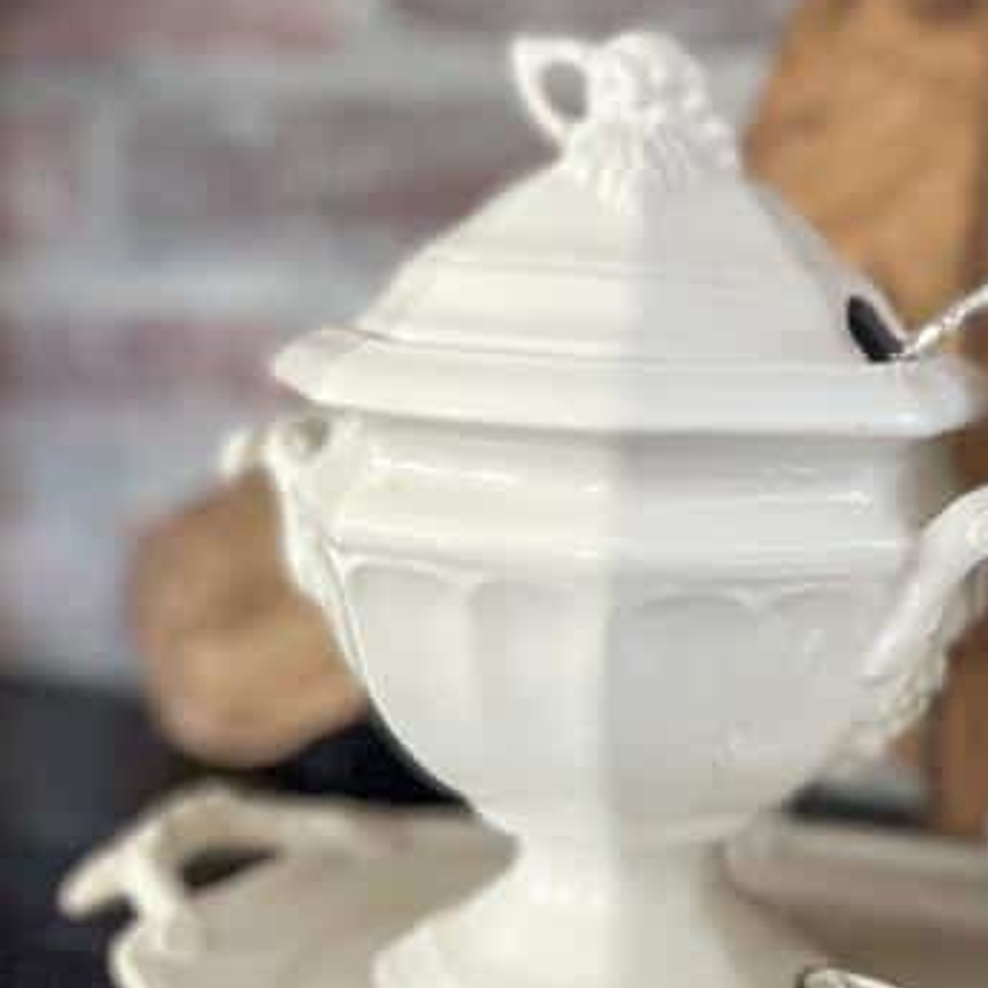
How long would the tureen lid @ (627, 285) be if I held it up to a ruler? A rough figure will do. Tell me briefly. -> In the real world, the longest dimension of the tureen lid @ (627, 285) is about 115 mm.
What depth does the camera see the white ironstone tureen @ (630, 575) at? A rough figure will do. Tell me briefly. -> Relative to the camera, the white ironstone tureen @ (630, 575) sits at a depth of 552 mm.
